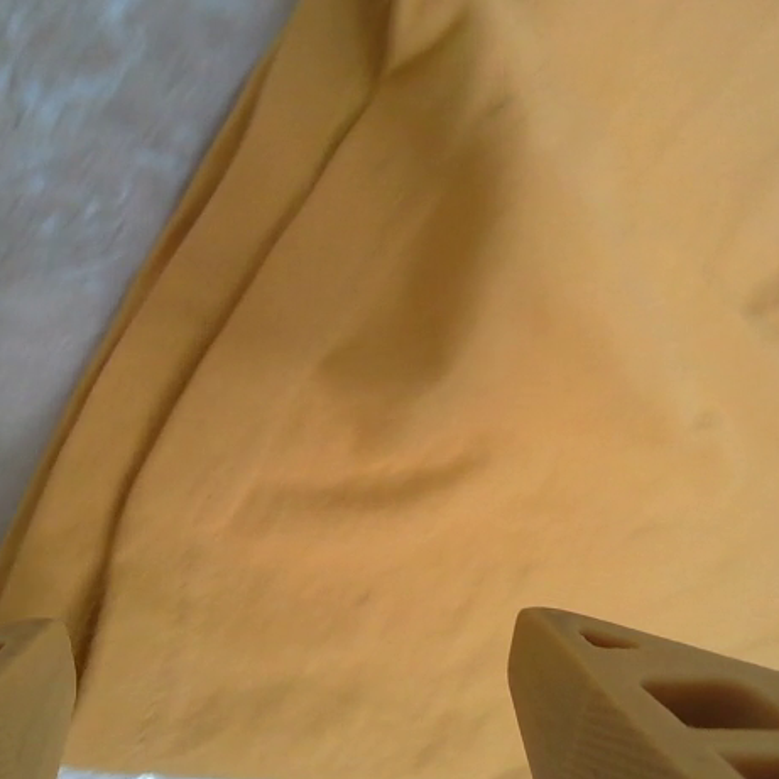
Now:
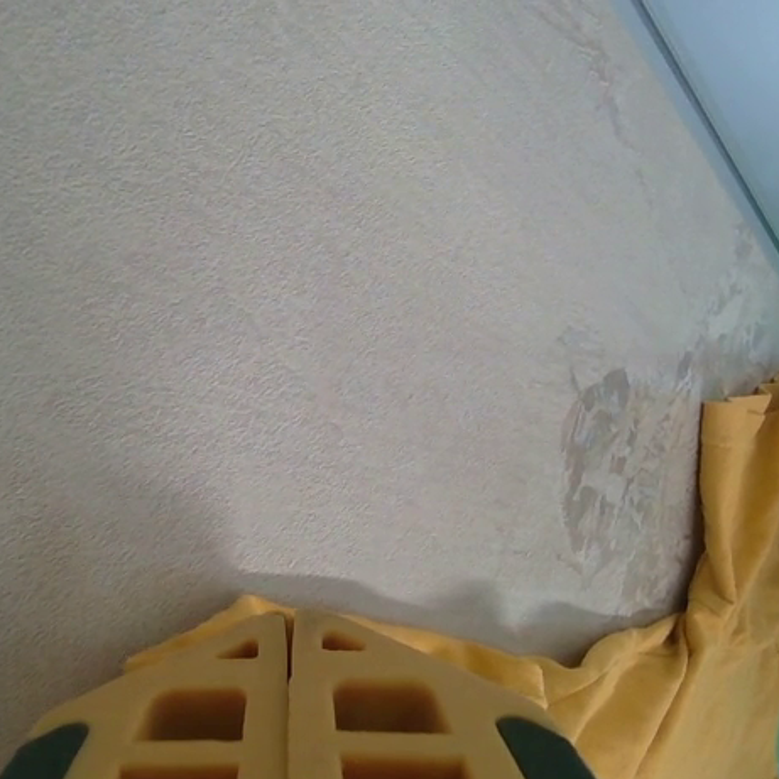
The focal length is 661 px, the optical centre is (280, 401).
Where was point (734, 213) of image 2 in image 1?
out of view
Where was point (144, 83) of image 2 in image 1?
out of view
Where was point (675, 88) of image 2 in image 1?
out of view
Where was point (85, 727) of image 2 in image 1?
on the gripper
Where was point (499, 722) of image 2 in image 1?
on the gripper
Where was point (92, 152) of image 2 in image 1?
out of view
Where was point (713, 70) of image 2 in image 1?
out of view
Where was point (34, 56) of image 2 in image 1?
out of view
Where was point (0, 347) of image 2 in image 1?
out of view
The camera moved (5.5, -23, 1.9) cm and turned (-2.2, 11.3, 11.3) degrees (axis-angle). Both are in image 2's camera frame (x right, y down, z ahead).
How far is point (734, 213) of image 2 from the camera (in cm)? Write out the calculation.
Match in image 1: out of view, so can't triangulate
Depth ≈ 33.3 cm
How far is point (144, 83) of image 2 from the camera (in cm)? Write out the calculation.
Match in image 1: out of view, so can't triangulate
Depth ≈ 12.1 cm
